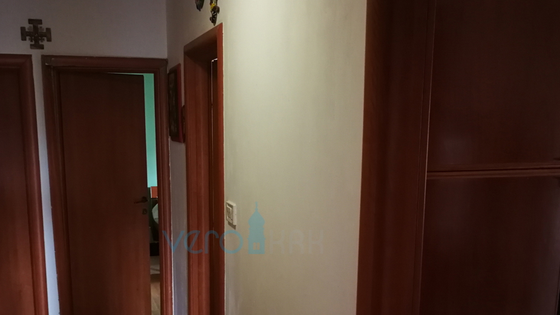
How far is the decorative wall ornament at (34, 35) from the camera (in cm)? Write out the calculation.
Edges: (20, 34), (51, 34)
Physical size ~ 20.9 cm
Apparent size = 51 - 20 = 31 px
Focal length ~ 570 px
Depth = focal length * physical size / apparent size = 570 * 20.9 / 31 = 384.3 cm
